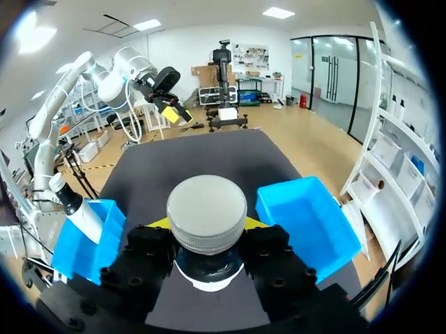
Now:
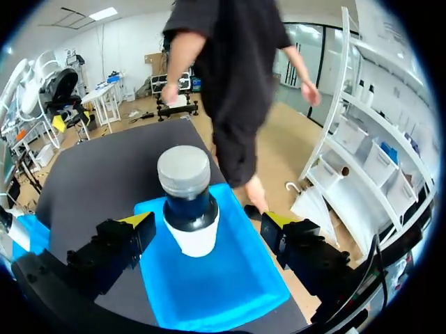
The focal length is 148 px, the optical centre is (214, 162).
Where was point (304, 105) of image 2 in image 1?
[344, 121]
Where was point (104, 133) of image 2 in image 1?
[153, 139]
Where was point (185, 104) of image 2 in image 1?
[236, 117]
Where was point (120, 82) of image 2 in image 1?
hidden
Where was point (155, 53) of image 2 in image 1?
[201, 66]
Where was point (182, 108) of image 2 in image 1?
[233, 121]
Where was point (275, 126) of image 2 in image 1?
[318, 142]
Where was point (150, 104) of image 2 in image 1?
[198, 114]
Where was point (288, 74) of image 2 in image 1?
[329, 89]
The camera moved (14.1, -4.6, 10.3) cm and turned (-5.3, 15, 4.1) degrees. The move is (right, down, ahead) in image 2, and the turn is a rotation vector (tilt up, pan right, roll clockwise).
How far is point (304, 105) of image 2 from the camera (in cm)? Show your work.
In image 1: (344, 121)
Lens distortion: too large to triangulate
Depth ~ 267.5 cm
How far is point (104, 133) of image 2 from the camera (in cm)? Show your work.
In image 1: (153, 139)
Lens distortion: too large to triangulate
Depth ~ 191.1 cm
